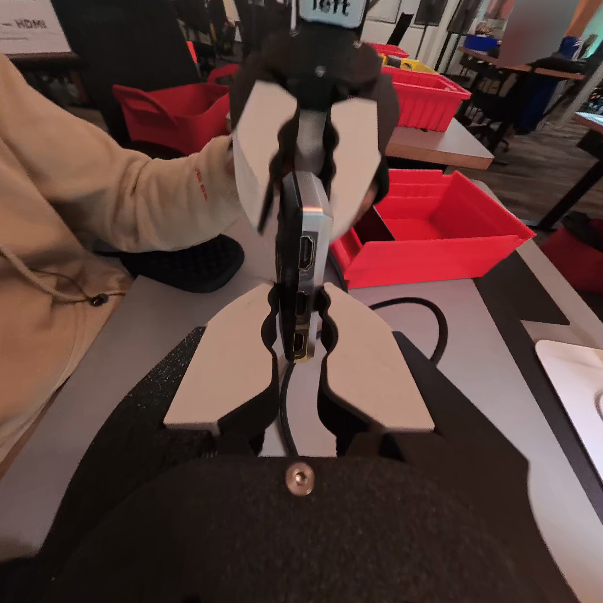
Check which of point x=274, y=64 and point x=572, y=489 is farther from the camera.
Point x=572, y=489.
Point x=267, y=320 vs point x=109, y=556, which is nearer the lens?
Point x=109, y=556.
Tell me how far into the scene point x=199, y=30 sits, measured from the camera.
323.5 centimetres.
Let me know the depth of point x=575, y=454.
28.5 centimetres.
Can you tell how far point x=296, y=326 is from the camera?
12.4 centimetres.
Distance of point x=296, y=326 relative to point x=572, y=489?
36.6 centimetres.
